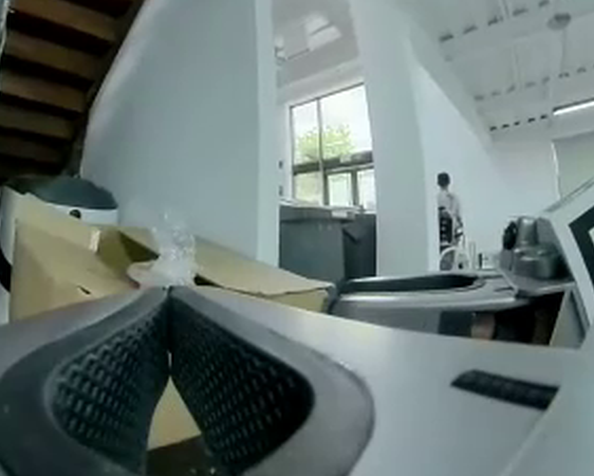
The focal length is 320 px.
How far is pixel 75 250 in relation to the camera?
0.645 meters

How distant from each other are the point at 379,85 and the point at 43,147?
2187 mm

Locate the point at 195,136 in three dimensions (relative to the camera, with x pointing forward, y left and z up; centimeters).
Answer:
(113.2, 36.8, 37.7)

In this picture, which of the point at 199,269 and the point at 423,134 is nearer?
the point at 199,269

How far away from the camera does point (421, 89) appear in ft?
5.476

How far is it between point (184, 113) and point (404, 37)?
1.260 meters

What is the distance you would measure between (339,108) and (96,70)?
304.0 cm

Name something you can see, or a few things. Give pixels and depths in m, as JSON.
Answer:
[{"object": "brown wooden staircase", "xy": [72, 5], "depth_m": 1.050}]

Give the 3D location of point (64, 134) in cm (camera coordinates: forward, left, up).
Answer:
(164.4, 150.2, 62.9)

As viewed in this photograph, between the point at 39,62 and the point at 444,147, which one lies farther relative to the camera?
the point at 444,147

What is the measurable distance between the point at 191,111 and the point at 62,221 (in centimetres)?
69.2

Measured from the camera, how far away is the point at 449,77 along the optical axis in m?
3.306

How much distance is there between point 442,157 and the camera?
478.7 cm

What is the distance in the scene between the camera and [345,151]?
3.915 meters

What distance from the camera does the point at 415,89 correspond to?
5.107ft

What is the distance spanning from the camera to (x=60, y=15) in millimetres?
1014

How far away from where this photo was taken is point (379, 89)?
1.621 metres

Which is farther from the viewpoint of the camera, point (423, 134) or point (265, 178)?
point (423, 134)
